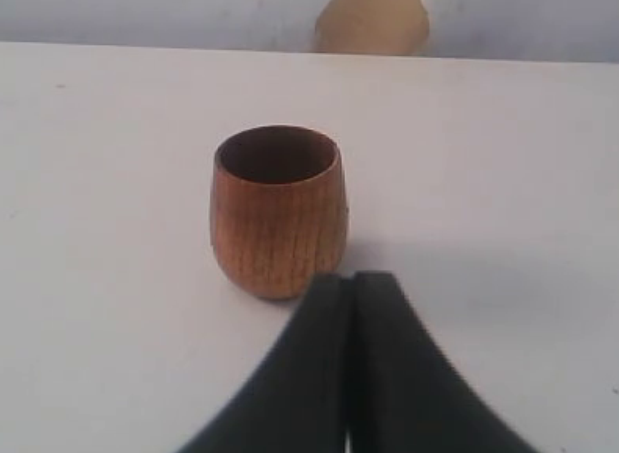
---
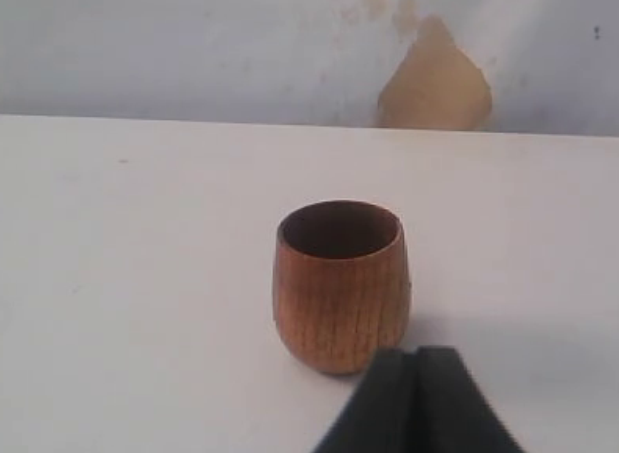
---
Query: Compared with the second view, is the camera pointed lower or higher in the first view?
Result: lower
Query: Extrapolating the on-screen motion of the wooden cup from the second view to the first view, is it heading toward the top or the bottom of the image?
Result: the top
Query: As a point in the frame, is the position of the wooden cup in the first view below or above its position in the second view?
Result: above
